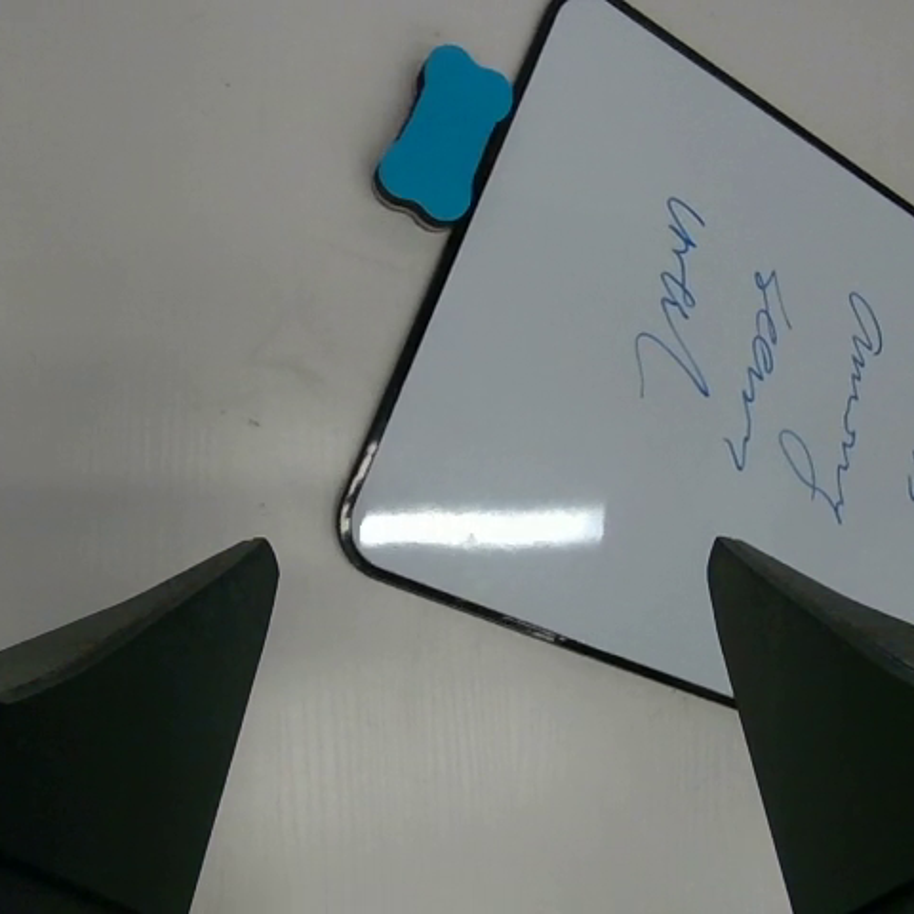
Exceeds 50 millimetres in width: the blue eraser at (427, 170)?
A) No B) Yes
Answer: A)
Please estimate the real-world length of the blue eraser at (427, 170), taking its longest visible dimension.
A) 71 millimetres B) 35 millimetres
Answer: A)
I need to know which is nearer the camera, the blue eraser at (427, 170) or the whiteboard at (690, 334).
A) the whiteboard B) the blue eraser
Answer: B)
